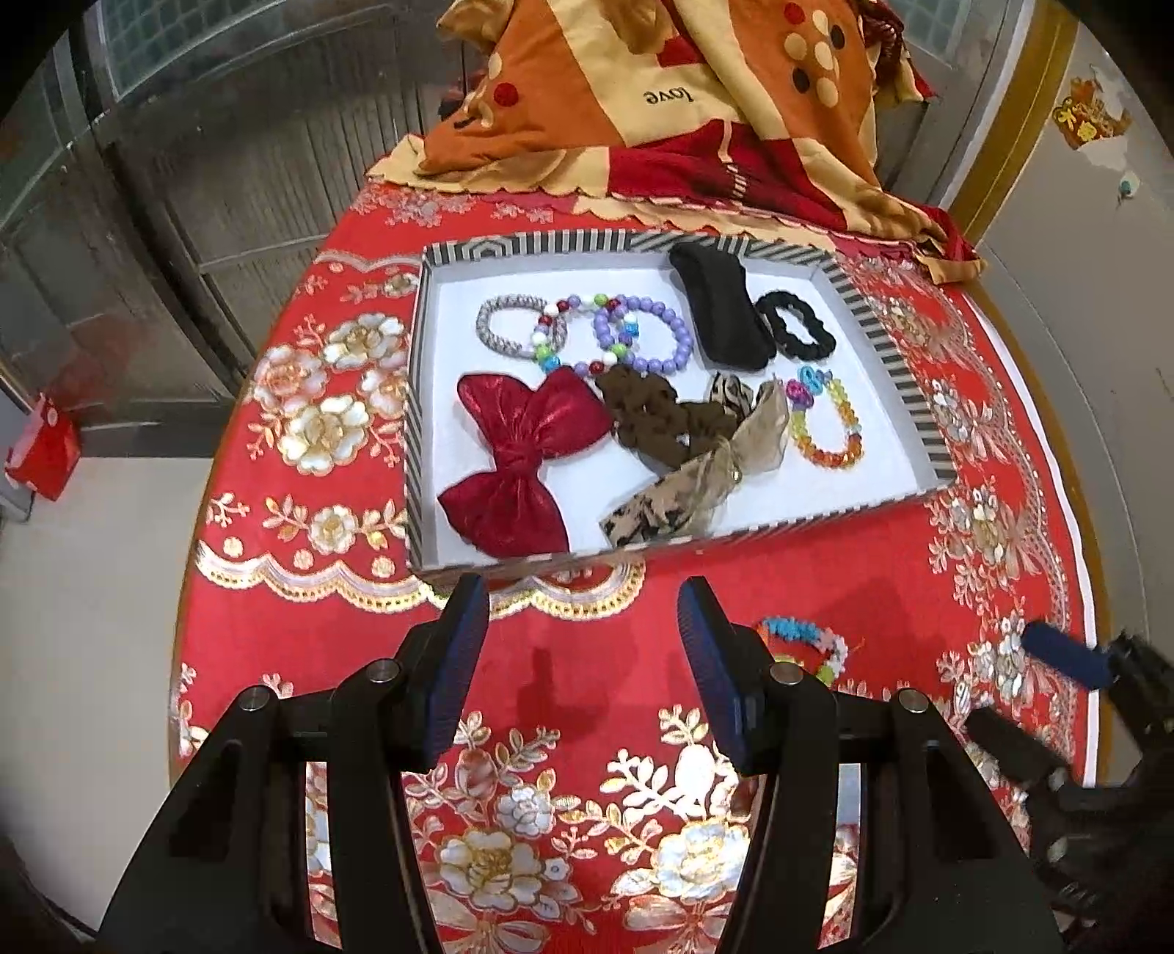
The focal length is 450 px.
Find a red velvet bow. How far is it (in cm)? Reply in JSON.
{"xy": [503, 511], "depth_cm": 21.3}
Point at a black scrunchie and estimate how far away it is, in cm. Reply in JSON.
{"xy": [772, 303], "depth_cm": 31.0}
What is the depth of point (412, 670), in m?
0.079
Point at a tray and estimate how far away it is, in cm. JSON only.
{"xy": [907, 459], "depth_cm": 26.3}
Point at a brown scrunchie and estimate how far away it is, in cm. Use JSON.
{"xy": [666, 428], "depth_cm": 23.7}
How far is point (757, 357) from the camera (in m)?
0.271
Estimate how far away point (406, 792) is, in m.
0.166
